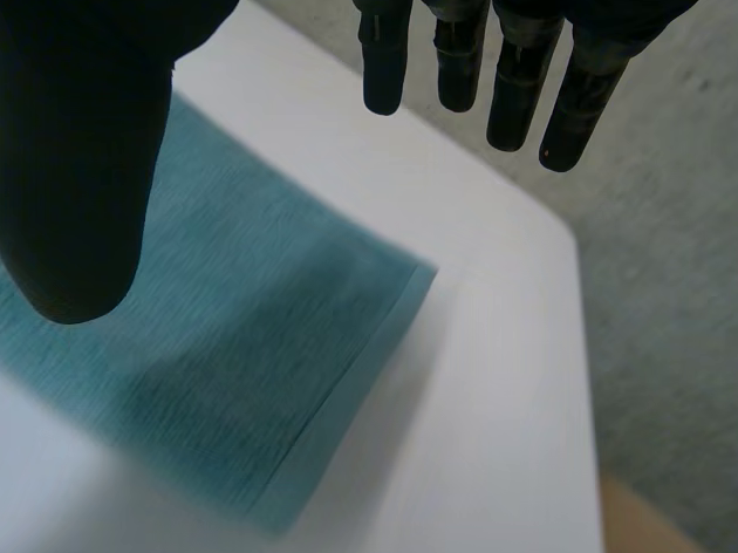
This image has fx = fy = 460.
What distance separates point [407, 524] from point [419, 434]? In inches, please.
1.9 inches.
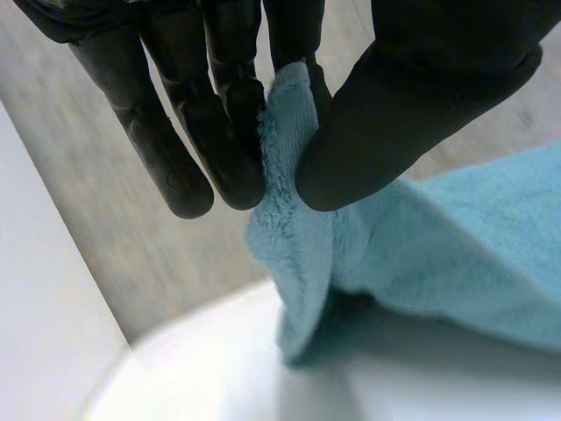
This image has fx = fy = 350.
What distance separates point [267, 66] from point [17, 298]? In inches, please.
17.9 inches.
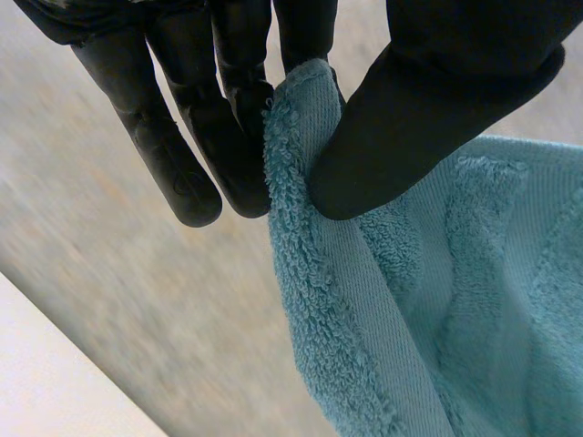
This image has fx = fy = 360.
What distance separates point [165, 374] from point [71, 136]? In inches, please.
17.0 inches.
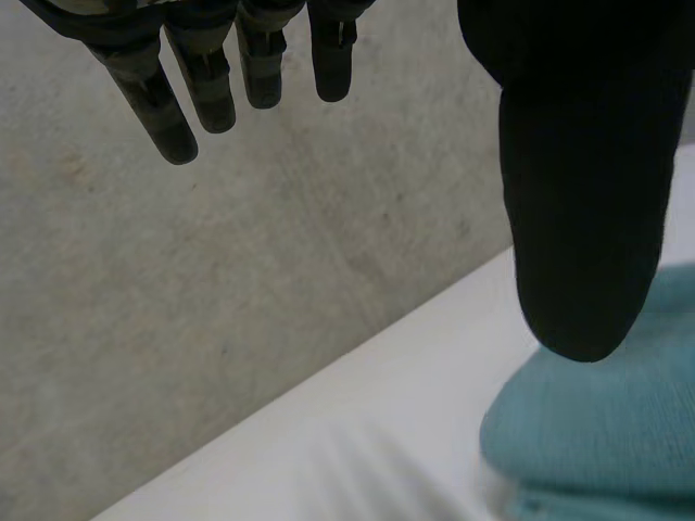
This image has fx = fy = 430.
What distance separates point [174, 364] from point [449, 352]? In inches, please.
14.4 inches.
